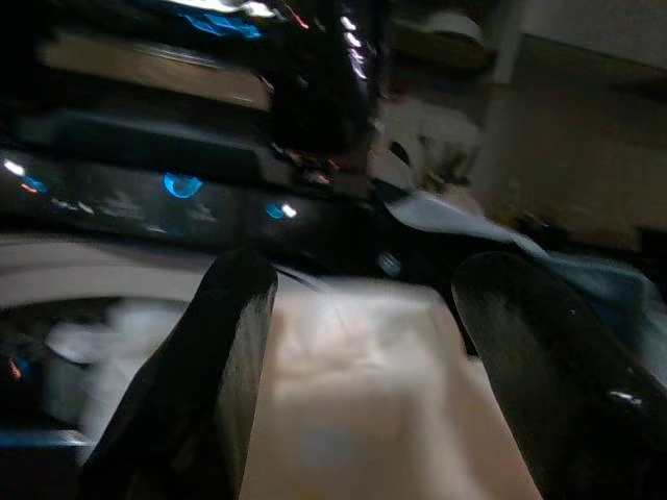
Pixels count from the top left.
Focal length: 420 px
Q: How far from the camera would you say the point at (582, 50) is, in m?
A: It's about 0.886 meters away.
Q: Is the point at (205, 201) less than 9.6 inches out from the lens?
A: No
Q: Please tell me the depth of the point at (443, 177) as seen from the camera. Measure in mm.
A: I'd estimate 1069 millimeters.
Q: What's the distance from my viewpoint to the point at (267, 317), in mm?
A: 89 millimeters.
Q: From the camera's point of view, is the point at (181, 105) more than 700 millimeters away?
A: No
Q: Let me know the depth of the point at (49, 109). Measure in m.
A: The camera is 0.406 meters from the point at (49, 109).
